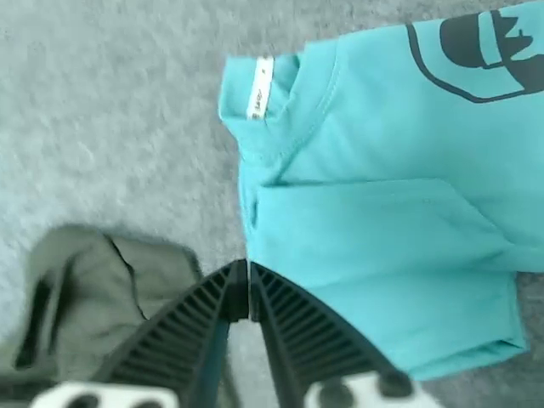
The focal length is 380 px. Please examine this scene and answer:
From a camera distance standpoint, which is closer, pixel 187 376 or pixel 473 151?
pixel 187 376

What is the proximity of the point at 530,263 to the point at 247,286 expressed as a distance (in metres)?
0.164

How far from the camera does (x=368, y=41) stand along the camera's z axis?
23.2 centimetres

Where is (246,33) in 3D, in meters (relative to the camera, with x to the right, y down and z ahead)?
(-0.016, -0.118, 0.266)

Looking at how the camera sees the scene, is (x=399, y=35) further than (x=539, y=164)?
Yes

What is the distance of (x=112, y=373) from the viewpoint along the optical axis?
0.081 metres

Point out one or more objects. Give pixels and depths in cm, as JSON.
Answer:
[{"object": "olive garment", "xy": [94, 281], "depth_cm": 25.1}]

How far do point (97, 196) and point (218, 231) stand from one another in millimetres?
97

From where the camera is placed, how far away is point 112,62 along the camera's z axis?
0.290 meters

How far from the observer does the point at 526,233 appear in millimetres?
204

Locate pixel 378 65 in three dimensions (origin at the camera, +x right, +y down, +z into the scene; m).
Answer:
(0.065, -0.083, 0.230)

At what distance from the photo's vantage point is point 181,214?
256mm

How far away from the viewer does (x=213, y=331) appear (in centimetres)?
9.7

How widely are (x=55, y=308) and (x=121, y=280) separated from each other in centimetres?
4.7

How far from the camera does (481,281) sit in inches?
8.13

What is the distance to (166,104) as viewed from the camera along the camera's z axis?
0.272m

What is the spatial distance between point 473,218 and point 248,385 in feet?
0.521

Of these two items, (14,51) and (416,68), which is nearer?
(416,68)
